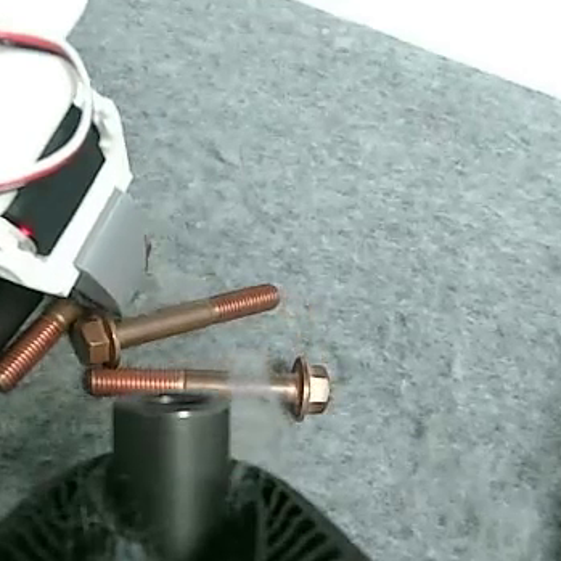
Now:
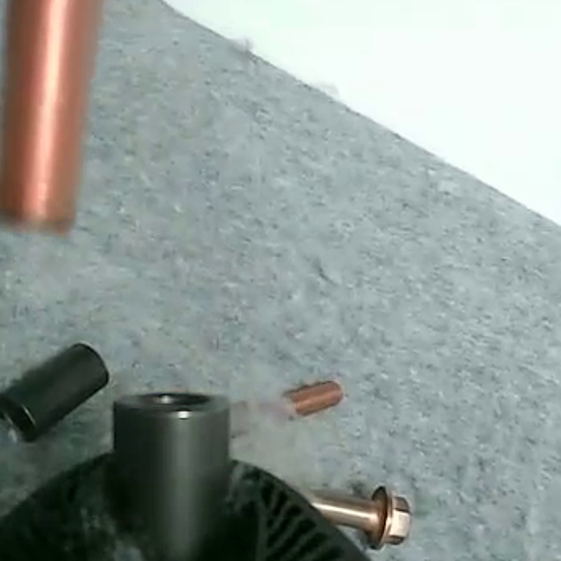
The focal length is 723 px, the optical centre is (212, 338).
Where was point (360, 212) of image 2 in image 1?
[255, 86]
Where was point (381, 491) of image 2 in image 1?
[298, 361]
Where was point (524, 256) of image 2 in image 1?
[432, 102]
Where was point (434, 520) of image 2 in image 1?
[358, 383]
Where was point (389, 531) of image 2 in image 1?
[309, 399]
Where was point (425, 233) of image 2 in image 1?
[325, 96]
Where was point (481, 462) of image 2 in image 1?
[402, 318]
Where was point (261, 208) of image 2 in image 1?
[146, 98]
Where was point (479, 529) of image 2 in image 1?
[404, 384]
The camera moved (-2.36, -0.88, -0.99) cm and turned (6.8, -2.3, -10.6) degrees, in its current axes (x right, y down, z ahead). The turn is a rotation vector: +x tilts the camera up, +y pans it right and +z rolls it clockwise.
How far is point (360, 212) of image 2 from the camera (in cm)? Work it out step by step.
Match in image 1: (255, 86)
Lens distortion: small
Without the rotation = (255, 86) rotated by (-6.8, 2.3, 10.6) degrees = (319, 192)
Parallax in x = 319 - 360 = -41 px
Pixels from centre = 319 - 212 = 107 px
Depth = (focal length * move right - pixels from centre * move ahead) / parallax = (723 * (-2.36) - 107 * (-0.99)) / (-41) = (-1706.28 - (-105.93)) / (-41) = -1600.35 / (-41) = 39.0 cm
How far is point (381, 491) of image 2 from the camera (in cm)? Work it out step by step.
Match in image 1: (298, 361)
Lens distortion: small
Without the rotation = (298, 361) rotated by (-6.8, 2.3, 10.6) degrees = (315, 466)
Parallax in x = 315 - 381 = -66 px
Pixels from centre = 315 - 212 = 103 px
Depth = (focal length * move right - pixels from centre * move ahead) / parallax = (723 * (-2.36) - 103 * (-0.99)) / (-66) = (-1706.28 - (-101.97)) / (-66) = -1604.31 / (-66) = 24.3 cm
